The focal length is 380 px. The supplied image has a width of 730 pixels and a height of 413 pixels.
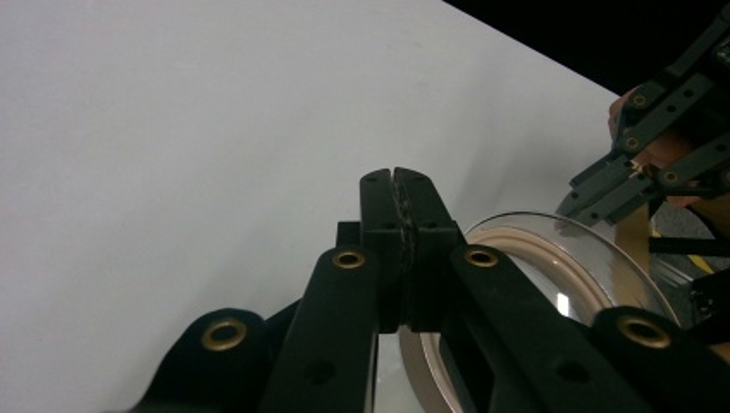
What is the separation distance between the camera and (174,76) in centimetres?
25.6

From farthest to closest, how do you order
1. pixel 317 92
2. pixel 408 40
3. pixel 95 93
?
1. pixel 408 40
2. pixel 317 92
3. pixel 95 93

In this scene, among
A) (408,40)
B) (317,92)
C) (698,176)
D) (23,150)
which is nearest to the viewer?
(698,176)

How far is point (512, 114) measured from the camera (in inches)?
13.51

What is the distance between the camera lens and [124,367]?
0.530 ft

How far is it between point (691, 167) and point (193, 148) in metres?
0.26

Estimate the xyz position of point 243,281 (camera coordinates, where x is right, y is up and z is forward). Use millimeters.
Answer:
(-64, -39, 196)

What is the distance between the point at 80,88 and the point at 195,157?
3.35 inches

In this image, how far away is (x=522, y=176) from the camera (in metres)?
0.30

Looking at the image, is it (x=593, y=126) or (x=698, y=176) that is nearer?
(x=698, y=176)

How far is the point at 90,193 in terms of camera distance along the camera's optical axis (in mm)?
197

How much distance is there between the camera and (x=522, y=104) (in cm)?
35.6

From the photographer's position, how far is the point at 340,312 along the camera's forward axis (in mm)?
63

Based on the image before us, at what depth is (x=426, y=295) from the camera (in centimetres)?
8.6

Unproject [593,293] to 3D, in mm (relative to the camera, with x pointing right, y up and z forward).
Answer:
(79, -30, 129)

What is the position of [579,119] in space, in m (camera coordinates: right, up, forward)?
(0.213, 0.087, 0.369)

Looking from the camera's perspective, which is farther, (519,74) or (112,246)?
(519,74)

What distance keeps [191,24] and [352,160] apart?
16.9cm

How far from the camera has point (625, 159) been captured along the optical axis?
0.18 metres

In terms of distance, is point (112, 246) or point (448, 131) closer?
point (112, 246)

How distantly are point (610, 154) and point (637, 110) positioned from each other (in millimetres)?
24

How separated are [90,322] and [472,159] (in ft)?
0.86
